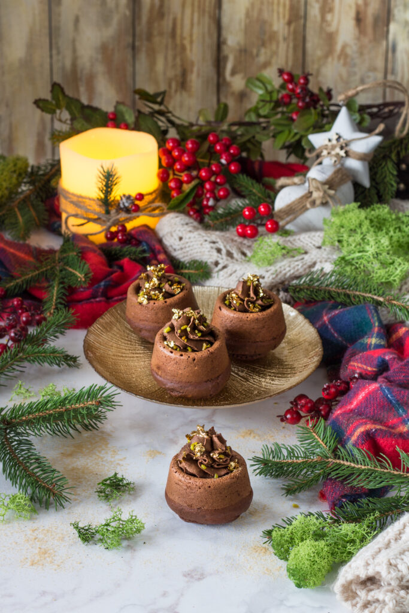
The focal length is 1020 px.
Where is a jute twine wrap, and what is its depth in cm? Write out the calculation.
Location: (97, 212)
Endpoints: (60, 211), (164, 209)
Span in pixels = √((164 - 60)² + (211 - 209)²) = 104 px
Actual span ≈ 10.5 cm
Distance = focal length · actual span / span in pixels = 1020 · 10.5 / 104 = 103.0 cm
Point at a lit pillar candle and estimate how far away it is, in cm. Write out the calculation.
Location: (107, 154)
Endpoints: (67, 190), (156, 142)
Span in pixels = √((156 - 67)² + (190 - 142)²) = 101 px
Actual span ≈ 10.3 cm
Distance = focal length · actual span / span in pixels = 1020 · 10.3 / 101 = 104.0 cm
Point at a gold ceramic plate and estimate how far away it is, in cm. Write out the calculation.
Location: (242, 381)
Endpoints: (84, 352), (317, 363)
Span in pixels = √((317 - 84)² + (363 - 352)²) = 233 px
Actual span ≈ 19.3 cm
Distance = focal length · actual span / span in pixels = 1020 · 19.3 / 233 = 84.5 cm
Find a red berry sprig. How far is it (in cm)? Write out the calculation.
Location: (193, 171)
Endpoints: (157, 172), (240, 170)
Span in pixels = √((240 - 157)² + (172 - 170)²) = 83 px
Actual span ≈ 8.7 cm
Distance = focal length · actual span / span in pixels = 1020 · 8.7 / 83 = 106.9 cm
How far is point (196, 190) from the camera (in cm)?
106.6
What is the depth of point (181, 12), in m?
1.260
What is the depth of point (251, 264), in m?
0.960
